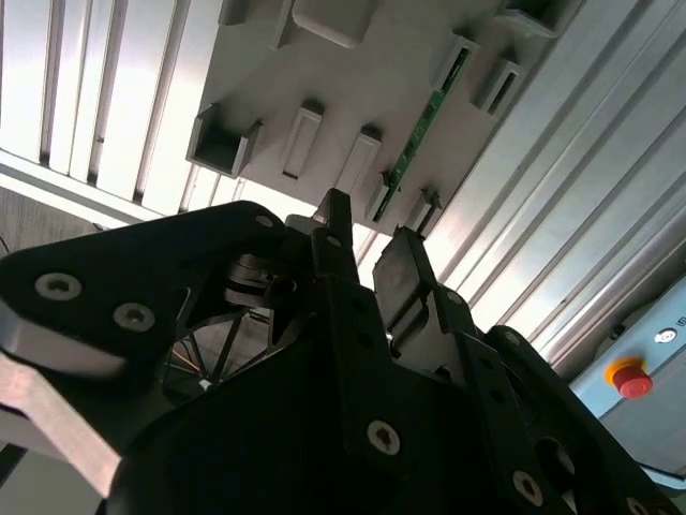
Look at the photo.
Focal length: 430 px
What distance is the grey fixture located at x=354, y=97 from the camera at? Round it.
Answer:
31 cm
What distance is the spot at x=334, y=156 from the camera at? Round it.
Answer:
33 cm
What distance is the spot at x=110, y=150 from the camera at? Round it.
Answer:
35 cm
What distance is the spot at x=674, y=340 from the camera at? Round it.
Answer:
37 cm
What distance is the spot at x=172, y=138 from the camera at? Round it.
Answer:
34 cm
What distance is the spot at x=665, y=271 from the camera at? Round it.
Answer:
38 cm
